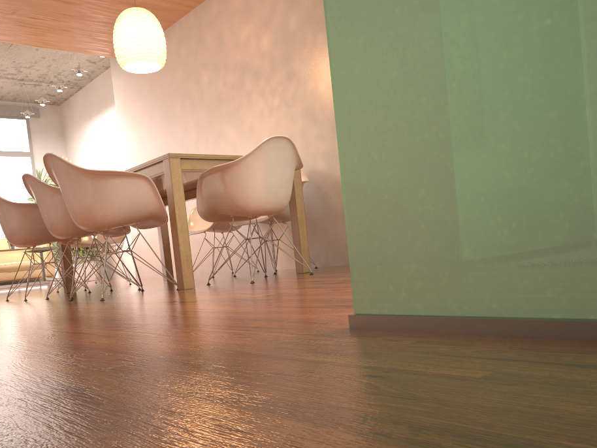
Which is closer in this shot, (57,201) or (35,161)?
(57,201)

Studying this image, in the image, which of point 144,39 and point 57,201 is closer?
point 57,201

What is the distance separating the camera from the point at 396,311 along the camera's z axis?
1.07 metres

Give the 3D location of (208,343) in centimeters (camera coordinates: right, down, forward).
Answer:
(-18, 24, 115)

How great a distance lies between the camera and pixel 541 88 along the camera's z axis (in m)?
0.85

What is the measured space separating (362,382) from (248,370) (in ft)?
0.68

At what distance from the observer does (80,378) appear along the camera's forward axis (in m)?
0.90

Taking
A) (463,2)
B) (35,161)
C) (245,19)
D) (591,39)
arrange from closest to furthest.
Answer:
(591,39)
(463,2)
(245,19)
(35,161)

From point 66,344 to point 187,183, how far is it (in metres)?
3.38

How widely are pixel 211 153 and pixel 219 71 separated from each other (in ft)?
2.73

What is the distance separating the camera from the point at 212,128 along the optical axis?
20.3ft

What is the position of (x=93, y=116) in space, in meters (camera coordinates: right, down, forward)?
(-3.54, -1.84, 10.22)

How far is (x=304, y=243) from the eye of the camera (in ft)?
13.4

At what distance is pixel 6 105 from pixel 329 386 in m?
11.6

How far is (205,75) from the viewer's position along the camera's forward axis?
622 cm

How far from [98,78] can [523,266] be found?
1009cm

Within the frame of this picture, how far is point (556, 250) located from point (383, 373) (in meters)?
0.33

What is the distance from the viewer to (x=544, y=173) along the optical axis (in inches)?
33.6

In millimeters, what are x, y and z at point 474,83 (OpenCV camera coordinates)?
(278, -220, 937)

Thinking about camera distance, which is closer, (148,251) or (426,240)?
(426,240)

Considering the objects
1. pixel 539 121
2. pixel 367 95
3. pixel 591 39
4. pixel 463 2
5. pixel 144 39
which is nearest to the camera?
pixel 591 39

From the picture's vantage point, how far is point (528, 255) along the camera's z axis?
875 mm

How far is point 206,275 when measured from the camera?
6.09 meters
